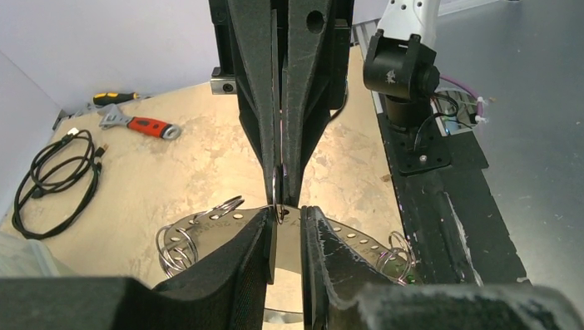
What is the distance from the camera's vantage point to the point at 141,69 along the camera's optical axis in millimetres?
812

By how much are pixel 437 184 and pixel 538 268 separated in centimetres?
14.5

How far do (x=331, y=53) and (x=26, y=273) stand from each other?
1.309ft

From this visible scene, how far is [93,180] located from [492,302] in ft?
2.407

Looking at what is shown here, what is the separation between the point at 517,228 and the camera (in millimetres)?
393

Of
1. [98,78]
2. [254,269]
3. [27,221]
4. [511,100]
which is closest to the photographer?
[254,269]

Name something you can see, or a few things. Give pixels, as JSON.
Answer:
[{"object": "keyring", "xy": [405, 258]}]

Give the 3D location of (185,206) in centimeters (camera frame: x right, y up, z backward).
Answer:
(-16.6, -6.5, -57.1)

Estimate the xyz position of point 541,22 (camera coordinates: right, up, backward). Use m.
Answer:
(0.427, 0.245, -0.579)

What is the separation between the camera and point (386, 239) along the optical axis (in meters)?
0.440

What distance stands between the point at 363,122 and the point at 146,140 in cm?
42.5

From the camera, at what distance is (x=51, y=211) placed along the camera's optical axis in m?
0.660

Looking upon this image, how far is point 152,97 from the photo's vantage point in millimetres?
799

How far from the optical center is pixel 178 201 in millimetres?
583

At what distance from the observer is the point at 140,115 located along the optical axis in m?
0.766

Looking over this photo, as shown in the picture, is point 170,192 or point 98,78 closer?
point 170,192

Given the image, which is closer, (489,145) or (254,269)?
(254,269)

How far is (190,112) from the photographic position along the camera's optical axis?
72.3 cm
